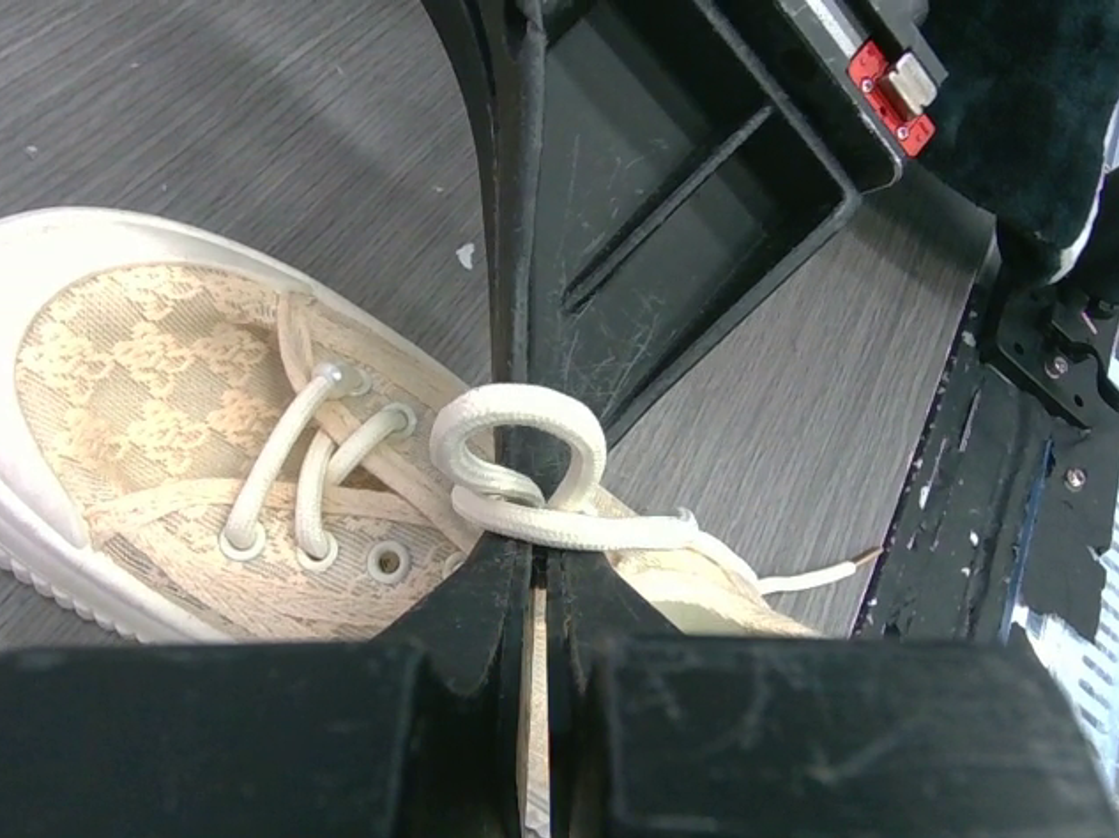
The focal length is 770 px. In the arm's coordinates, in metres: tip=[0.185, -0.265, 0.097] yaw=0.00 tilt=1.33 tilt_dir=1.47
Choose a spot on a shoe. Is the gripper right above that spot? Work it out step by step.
Shoe: pixel (115, 363)
Going straight down, the gripper lands at: (536, 520)
Error right in the picture ≈ -0.086 m
Error up in the picture ≈ 0.037 m
Picture right, in the arm's axes = (cos(yaw), sin(yaw)) = (cos(0.00), sin(0.00)) = (1.000, 0.000)
Picture up, in the arm's axes = (-sin(yaw), cos(yaw)) = (0.000, 1.000)
Move = error right × picture right + error up × picture up = -0.086 × (1.000, 0.000) + 0.037 × (0.000, 1.000) = (-0.086, 0.037) m
New position = tip + move = (0.185, -0.265) + (-0.086, 0.037) = (0.099, -0.228) m
Distance to move = √((-0.086)² + 0.037²) = 0.094 m
Lined up (within 0.02 m)? 0.094 ≥ 0.02, so no
